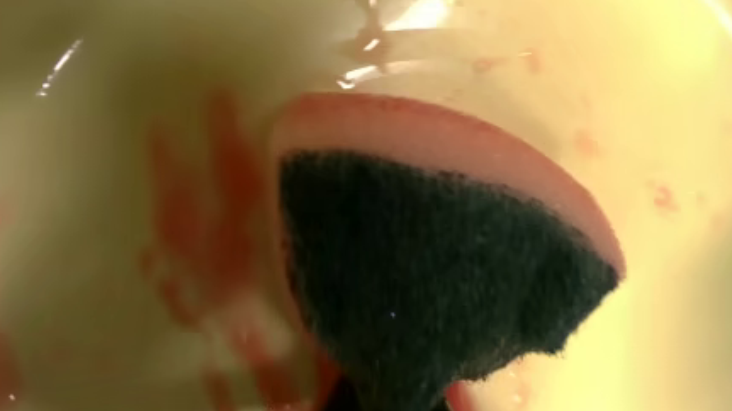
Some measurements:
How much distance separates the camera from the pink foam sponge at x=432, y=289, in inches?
3.0in
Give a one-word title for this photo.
Cleaning
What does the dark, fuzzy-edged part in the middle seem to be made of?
It seems to be made of a rough, fibrous scouring material.
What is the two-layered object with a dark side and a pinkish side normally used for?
Scrubbing dishes
